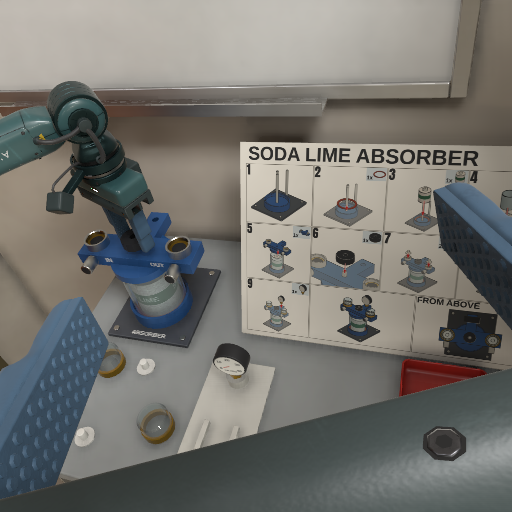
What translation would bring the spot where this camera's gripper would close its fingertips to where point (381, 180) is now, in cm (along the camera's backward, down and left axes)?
(-50.5, -10.7, -16.8)

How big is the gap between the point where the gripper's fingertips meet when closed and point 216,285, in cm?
73.1

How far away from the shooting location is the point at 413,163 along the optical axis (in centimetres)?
64.0

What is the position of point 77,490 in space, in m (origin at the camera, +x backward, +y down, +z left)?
(-0.067, 0.032, 0.024)

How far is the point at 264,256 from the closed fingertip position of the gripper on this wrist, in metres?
0.59

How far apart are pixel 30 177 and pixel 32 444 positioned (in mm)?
1003

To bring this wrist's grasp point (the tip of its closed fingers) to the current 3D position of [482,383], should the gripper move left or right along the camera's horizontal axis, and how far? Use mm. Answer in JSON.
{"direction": "right", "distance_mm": 27}

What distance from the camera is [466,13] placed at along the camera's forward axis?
1.832 ft

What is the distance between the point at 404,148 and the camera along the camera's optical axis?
2.094ft

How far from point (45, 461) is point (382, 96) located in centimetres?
64.1

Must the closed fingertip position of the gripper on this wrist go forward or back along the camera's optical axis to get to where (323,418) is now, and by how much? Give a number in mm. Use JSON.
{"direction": "back", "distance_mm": 88}

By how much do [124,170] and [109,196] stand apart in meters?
0.04

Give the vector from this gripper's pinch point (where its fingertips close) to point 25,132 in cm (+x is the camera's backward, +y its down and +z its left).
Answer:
(-40.6, -14.6, 26.5)

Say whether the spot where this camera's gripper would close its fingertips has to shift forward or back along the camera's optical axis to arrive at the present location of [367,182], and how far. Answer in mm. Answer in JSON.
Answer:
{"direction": "forward", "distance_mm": 512}

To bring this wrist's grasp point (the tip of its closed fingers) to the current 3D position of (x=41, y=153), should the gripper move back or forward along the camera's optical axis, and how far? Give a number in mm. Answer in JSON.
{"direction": "forward", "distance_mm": 429}

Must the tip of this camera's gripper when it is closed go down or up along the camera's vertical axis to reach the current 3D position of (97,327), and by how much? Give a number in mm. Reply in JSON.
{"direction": "down", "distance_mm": 18}

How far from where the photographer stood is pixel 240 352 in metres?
0.68

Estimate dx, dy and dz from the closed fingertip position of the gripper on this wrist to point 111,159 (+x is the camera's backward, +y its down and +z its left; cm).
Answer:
(-46.5, -12.7, 18.4)

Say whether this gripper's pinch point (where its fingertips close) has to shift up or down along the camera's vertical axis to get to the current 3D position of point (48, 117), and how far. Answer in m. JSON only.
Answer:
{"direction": "up", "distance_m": 0.166}

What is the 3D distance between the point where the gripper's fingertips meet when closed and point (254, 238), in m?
0.59
